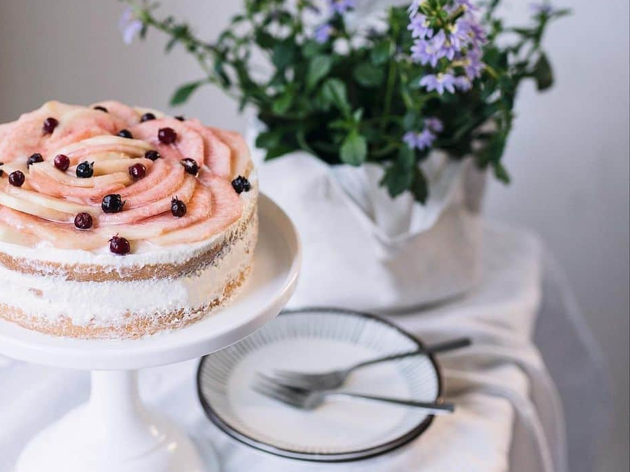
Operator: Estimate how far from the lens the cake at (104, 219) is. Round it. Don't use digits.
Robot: Ninety centimetres
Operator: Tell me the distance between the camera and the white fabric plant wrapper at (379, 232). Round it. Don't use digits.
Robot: One hundred eighteen centimetres
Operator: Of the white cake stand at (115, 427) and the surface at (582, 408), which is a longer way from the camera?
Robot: The surface at (582, 408)
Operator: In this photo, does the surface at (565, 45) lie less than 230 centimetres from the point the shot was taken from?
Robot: Yes
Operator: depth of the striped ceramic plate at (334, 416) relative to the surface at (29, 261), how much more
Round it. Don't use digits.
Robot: Twenty centimetres
